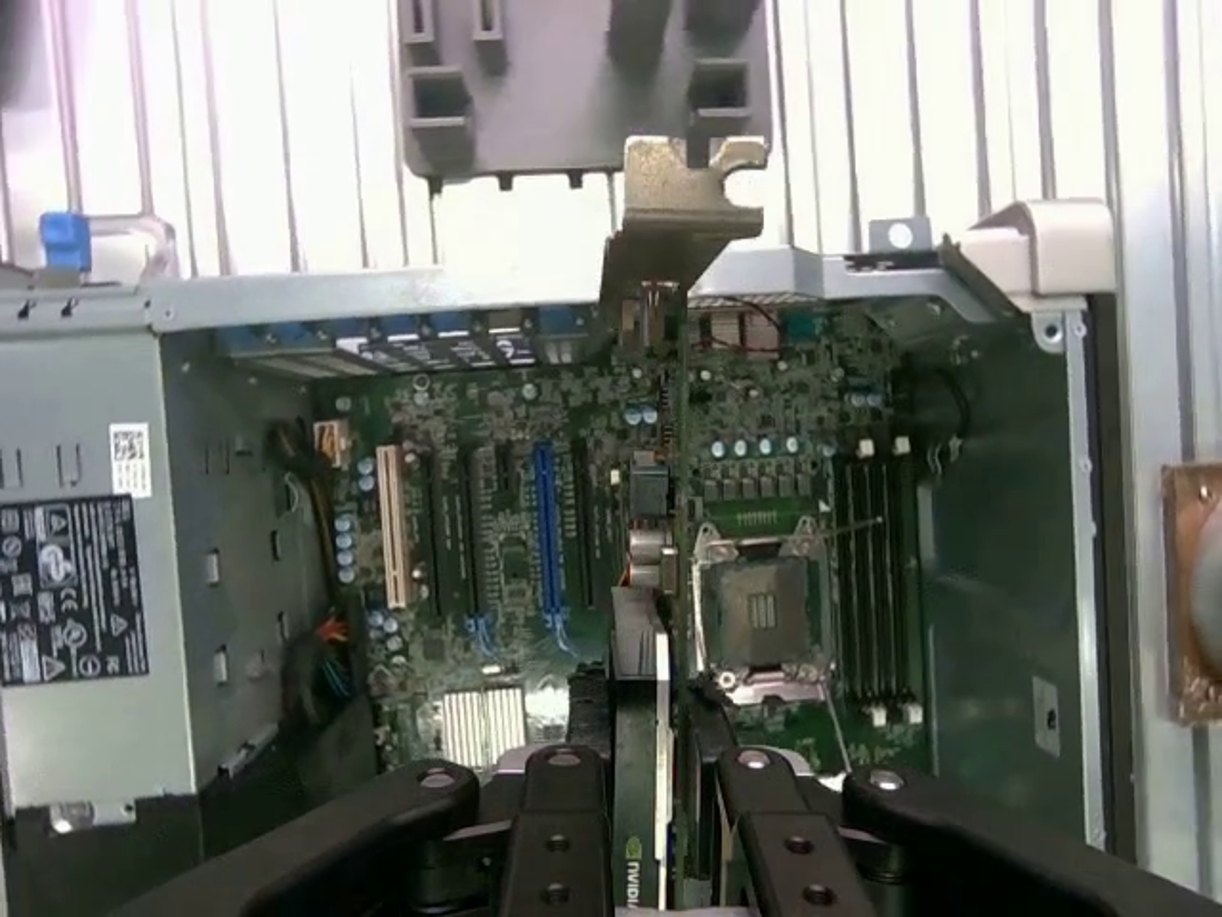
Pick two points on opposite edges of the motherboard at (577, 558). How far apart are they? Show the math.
Physical span ≈ 31.6 cm
Edges: (339, 580), (913, 528)
Span in the image = √((913 − 339)² + (580 − 528)²) = 576 px
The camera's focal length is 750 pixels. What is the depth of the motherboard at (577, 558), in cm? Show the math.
Depth = focal length × physical span / span in the image = 750 × 31.6 / 576 = 41.1 cm
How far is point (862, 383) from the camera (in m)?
0.418
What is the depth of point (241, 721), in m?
0.301
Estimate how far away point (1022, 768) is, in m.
0.325
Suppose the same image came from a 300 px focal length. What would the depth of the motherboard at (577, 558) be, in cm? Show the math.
Depth = focal length × physical span / span in the image = 300 × 31.6 / 576 = 16.5 cm
